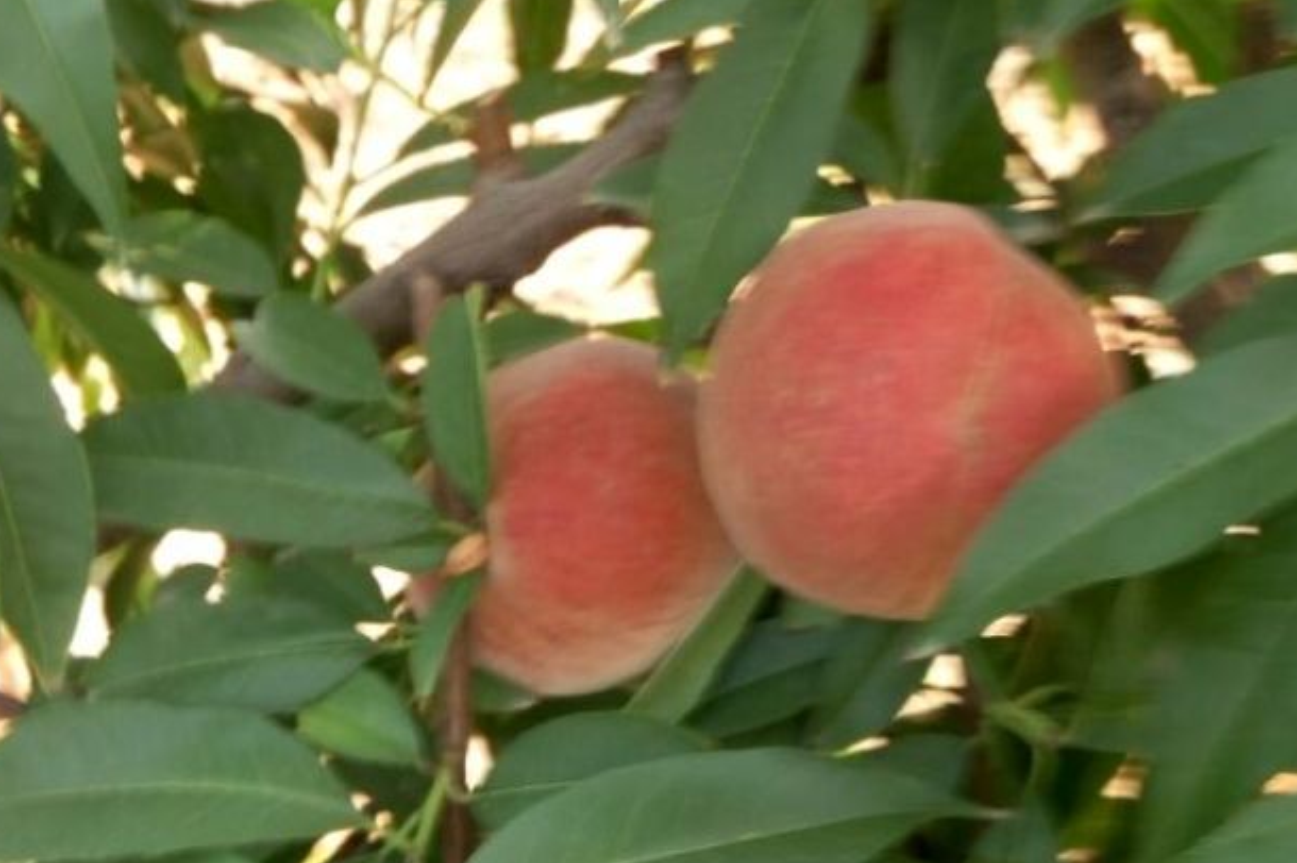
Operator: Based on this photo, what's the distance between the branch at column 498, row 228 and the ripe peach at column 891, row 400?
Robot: 10.4 centimeters
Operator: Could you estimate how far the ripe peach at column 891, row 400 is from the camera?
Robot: 53.3 centimeters
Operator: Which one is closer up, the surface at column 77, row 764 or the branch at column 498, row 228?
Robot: The surface at column 77, row 764
